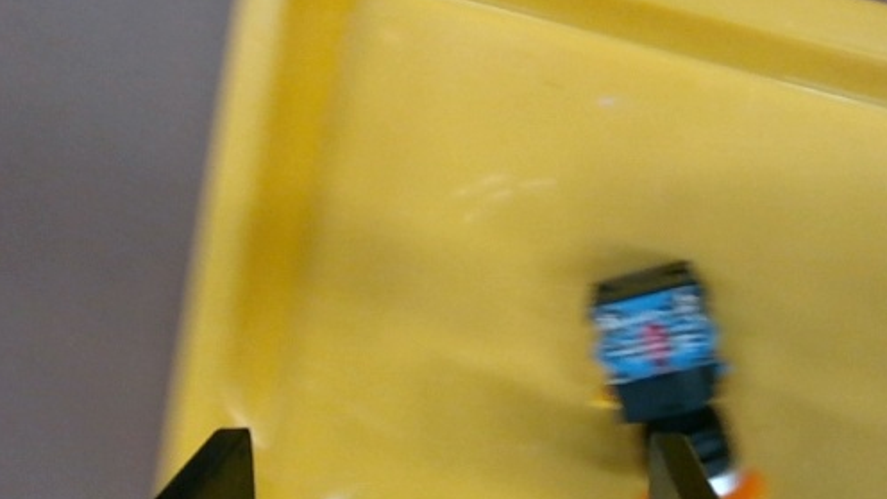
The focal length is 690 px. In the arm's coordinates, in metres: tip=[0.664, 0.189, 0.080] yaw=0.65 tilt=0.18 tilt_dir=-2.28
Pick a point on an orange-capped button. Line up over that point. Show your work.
Orange-capped button: pixel (748, 492)
Going straight down, the gripper lands at: (510, 336)
Error right in the image ≈ 0.076 m
Error up in the image ≈ -0.036 m
Image right, in the arm's axes = (cos(yaw), sin(yaw)) = (cos(0.65), sin(0.65)) = (0.796, 0.605)
Image up, in the arm's axes = (-sin(yaw), cos(yaw)) = (-0.605, 0.796)
Move = error right * image right + error up * image up = 0.076 * (0.796, 0.605) + (-0.036) * (-0.605, 0.796) = (0.082, 0.017) m
Goal = tip + move = (0.664, 0.189) + (0.082, 0.017) = (0.746, 0.206) m
Distance to move = sqrt(0.082^2 + 0.017^2) = 0.084 m
Lined up to begin with (within 0.02 m)? 0.084 >= 0.02, so no
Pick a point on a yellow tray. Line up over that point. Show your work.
Yellow tray: pixel (464, 124)
Going straight down, the gripper lands at: (510, 336)
Error right in the image ≈ -0.015 m
Error up in the image ≈ 0.073 m
Image right, in the arm's axes = (cos(yaw), sin(yaw)) = (cos(0.65), sin(0.65)) = (0.796, 0.605)
Image up, in the arm's axes = (-sin(yaw), cos(yaw)) = (-0.605, 0.796)
Move = error right * image right + error up * image up = -0.015 * (0.796, 0.605) + 0.073 * (-0.605, 0.796) = (-0.056, 0.049) m
Goal = tip + move = (0.664, 0.189) + (-0.056, 0.049) = (0.608, 0.238) m
Distance to move = sqrt((-0.056)^2 + 0.049^2) = 0.074 m
Lined up to begin with (within 0.02 m)? 0.074 >= 0.02, so no
